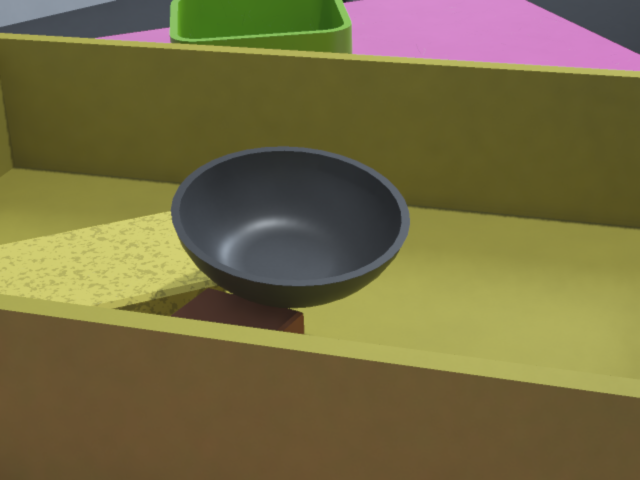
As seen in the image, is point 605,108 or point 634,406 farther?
point 605,108

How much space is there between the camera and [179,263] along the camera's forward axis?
0.478 metres

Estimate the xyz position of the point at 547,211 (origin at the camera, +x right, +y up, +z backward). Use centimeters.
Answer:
(10.7, 1.3, -56.7)

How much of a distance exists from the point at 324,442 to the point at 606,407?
8.2 cm

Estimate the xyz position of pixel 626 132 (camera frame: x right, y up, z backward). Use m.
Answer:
(0.137, 0.048, -0.538)

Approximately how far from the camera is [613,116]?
0.537 metres

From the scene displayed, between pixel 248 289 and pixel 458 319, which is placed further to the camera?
pixel 458 319

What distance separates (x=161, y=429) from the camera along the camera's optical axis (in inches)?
14.29

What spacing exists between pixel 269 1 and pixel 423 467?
44.8 centimetres

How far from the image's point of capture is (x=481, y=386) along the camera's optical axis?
12.60 inches

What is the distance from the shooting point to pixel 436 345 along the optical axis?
0.470 metres

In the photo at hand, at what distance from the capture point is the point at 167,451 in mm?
366

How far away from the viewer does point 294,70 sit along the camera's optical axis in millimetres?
577

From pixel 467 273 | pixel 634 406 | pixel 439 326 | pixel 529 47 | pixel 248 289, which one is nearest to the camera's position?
pixel 634 406

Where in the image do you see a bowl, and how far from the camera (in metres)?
(289,224), 0.458 metres

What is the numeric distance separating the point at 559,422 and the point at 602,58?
51.3 centimetres

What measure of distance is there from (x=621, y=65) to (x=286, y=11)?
21.9 centimetres

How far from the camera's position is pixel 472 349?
0.466 m
